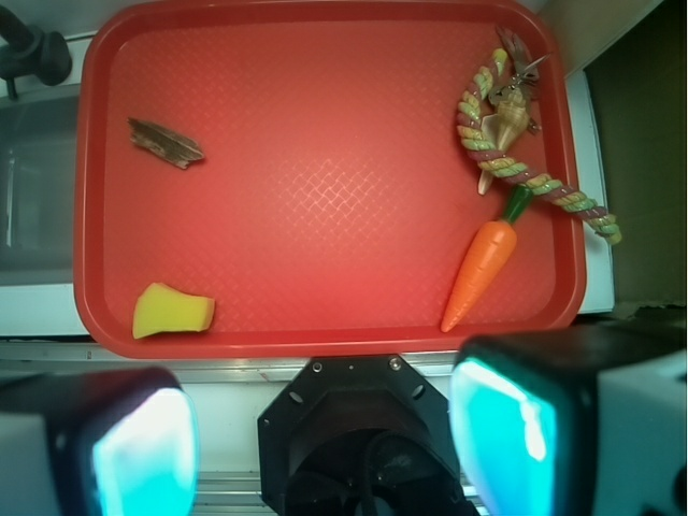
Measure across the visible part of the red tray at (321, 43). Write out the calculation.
True size ≈ 40.7 cm
Opposite edges: (76, 179), (575, 179)
Apparent size = 575 - 76 = 499 px
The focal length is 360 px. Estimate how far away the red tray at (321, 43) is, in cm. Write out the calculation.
Distance from the camera = focal length · true size / apparent size = 360 · 40.7 / 499 = 29.4 cm
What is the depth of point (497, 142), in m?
0.28
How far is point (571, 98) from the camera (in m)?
0.30
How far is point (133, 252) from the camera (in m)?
0.29
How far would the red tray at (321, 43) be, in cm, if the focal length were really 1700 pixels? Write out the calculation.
Distance from the camera = focal length · true size / apparent size = 1700 · 40.7 / 499 = 138.7 cm
